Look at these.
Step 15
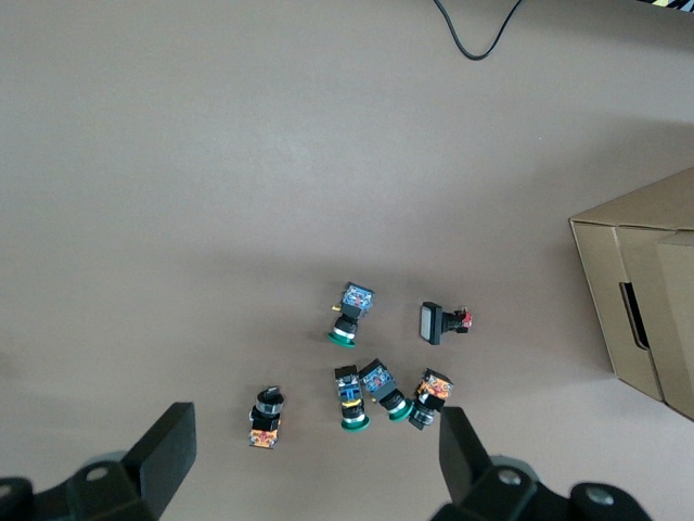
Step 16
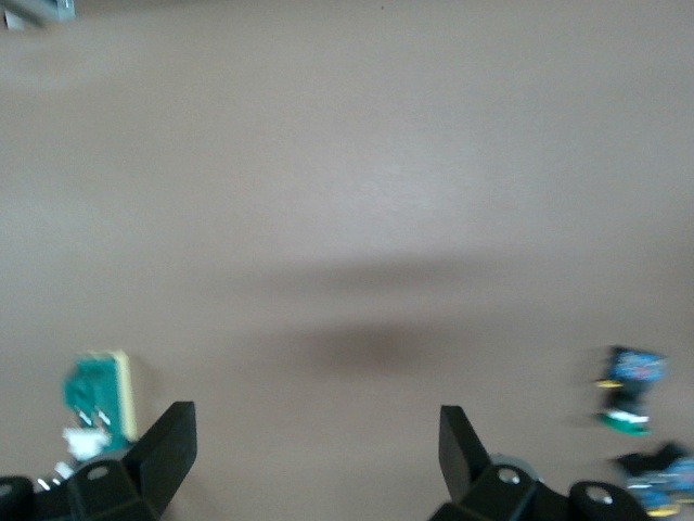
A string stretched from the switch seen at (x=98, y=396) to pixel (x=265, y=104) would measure 14 inches.
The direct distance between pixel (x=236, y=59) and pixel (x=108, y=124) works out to 6 inches.
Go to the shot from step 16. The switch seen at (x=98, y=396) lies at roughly 17 inches from the camera.
